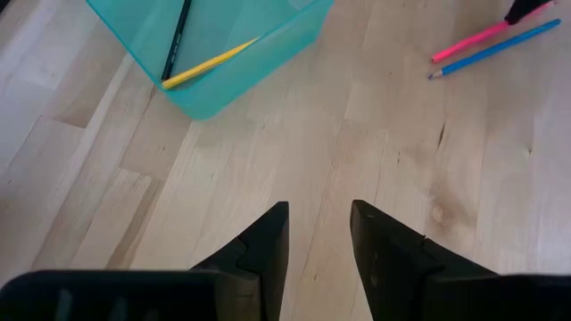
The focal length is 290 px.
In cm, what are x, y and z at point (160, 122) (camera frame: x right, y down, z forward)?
(-12.5, -4.0, 28.1)

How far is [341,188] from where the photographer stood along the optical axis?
270mm

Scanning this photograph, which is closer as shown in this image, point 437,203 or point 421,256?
point 421,256

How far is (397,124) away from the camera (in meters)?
0.291

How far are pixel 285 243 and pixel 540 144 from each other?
1.089ft

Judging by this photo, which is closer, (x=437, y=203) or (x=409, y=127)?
(x=437, y=203)

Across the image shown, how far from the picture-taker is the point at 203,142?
0.277m

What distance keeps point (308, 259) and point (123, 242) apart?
161mm

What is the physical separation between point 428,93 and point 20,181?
40.4 centimetres

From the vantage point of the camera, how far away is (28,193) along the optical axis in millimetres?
257

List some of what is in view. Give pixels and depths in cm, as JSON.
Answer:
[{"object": "yellow stick", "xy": [210, 61], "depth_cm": 29.8}, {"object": "black stick", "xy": [175, 40], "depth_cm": 30.6}]

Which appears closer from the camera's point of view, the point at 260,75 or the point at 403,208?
the point at 403,208

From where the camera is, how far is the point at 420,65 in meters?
0.312

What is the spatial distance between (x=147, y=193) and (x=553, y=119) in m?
0.414

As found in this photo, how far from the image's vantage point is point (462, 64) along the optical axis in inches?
12.29

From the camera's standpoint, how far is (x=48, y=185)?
0.259 m

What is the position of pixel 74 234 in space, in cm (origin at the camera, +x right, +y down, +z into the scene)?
(-18.6, 6.2, 24.9)

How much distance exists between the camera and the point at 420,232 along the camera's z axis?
26.2cm
